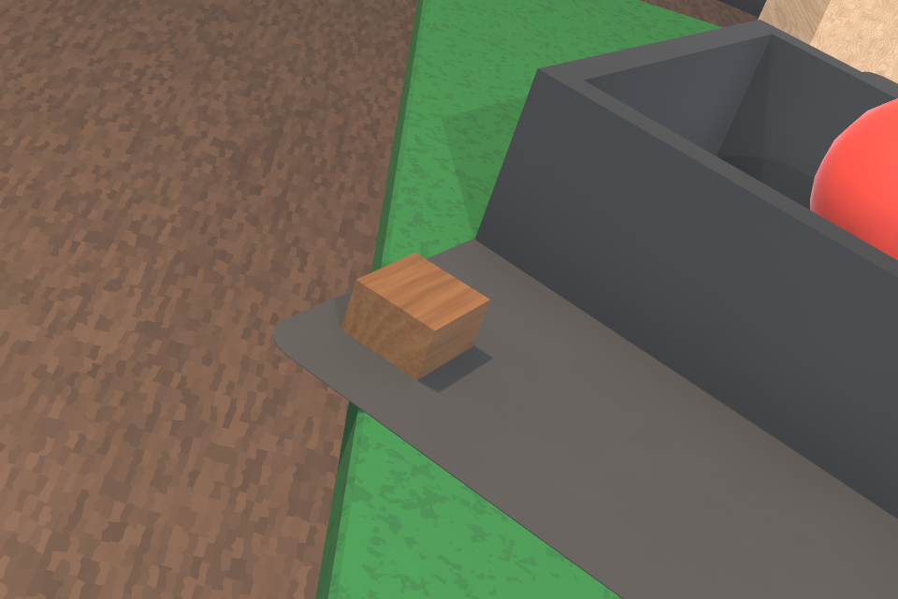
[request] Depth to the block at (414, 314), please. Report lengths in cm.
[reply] 43.2 cm.
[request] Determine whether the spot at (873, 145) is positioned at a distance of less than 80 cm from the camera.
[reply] Yes.
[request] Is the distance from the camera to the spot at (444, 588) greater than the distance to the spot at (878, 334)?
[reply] No.
